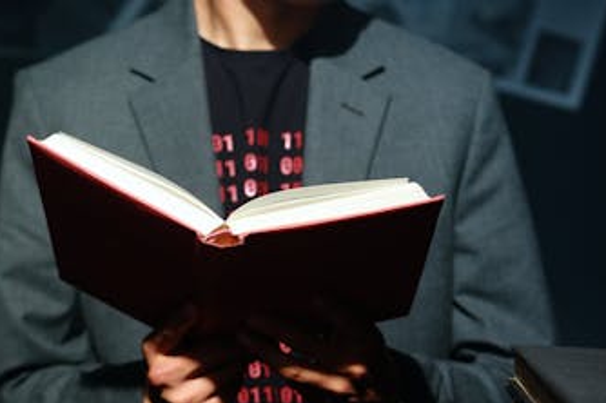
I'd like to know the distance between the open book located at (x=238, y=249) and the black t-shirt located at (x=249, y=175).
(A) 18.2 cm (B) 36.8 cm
B

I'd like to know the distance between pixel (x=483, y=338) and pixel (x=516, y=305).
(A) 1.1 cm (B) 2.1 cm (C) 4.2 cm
C

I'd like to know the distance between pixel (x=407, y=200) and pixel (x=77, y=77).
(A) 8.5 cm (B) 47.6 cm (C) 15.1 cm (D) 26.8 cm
B

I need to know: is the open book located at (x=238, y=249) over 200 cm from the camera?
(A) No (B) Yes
A

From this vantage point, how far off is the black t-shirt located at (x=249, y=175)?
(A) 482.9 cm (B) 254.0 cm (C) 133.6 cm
C

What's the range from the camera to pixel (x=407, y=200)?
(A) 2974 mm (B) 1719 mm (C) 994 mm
C

